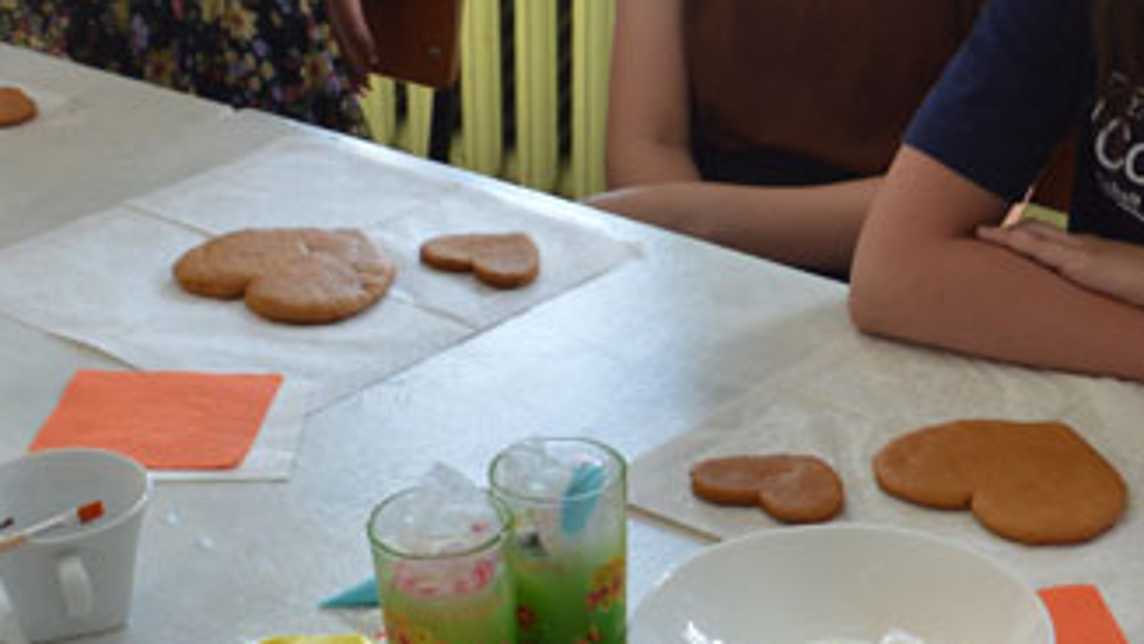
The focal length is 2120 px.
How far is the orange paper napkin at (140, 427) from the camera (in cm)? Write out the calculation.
Edge pixels: (45, 420), (263, 427)
Physical size ~ 15.6 cm
Apparent size = sqrt((263 - 45)**2 + (427 - 420)**2) = 218 px
Depth = focal length * physical size / apparent size = 2120 * 15.6 / 218 = 151.7 cm
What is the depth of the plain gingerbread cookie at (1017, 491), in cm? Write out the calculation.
Edge pixels: (877, 483), (1127, 485)
Physical size ~ 17.2 cm
Apparent size = sqrt((1127 - 877)**2 + (485 - 483)**2) = 250 px
Depth = focal length * physical size / apparent size = 2120 * 17.2 / 250 = 145.9 cm
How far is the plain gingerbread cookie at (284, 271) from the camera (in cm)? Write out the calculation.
Edge pixels: (173, 277), (393, 277)
Physical size ~ 17.7 cm
Apparent size = 393 - 173 = 220 px
Depth = focal length * physical size / apparent size = 2120 * 17.7 / 220 = 170.6 cm
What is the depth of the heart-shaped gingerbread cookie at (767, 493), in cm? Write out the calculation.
Edge pixels: (689, 488), (846, 489)
Physical size ~ 10.6 cm
Apparent size = sqrt((846 - 689)**2 + (489 - 488)**2) = 157 px
Depth = focal length * physical size / apparent size = 2120 * 10.6 / 157 = 143.1 cm
